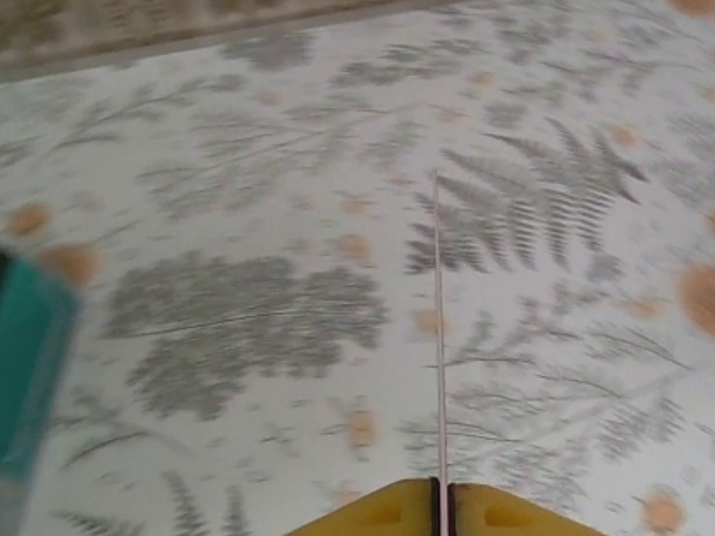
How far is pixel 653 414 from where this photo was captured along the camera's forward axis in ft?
0.974

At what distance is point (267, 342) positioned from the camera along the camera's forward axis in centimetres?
31.9

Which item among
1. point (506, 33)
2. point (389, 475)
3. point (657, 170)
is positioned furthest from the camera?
point (506, 33)

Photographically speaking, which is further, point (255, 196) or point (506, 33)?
point (506, 33)

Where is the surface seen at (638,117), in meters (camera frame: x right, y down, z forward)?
(0.176, -0.095, 0.404)

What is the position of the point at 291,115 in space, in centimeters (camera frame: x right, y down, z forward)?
(-3.8, -9.0, 40.2)

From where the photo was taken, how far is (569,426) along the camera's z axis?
0.294 meters

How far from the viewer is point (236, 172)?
1.236 ft

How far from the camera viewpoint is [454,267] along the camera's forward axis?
0.342m

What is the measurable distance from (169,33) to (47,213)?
165mm

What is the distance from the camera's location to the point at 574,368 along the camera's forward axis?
0.311m

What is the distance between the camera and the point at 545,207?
1.195 feet

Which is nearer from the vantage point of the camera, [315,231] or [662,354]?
[662,354]

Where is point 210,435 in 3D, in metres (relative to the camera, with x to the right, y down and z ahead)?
(-0.062, 0.072, 0.295)

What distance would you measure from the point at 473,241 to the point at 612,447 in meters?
0.125

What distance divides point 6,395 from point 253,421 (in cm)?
9.8

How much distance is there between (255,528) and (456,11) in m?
0.354

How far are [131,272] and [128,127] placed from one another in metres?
0.099

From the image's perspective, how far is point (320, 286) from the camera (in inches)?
13.26

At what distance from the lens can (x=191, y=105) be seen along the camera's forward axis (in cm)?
40.5

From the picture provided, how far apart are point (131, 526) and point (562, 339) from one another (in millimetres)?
206

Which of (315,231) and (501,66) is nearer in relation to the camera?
(315,231)

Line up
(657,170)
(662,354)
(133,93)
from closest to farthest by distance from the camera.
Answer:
(662,354), (657,170), (133,93)
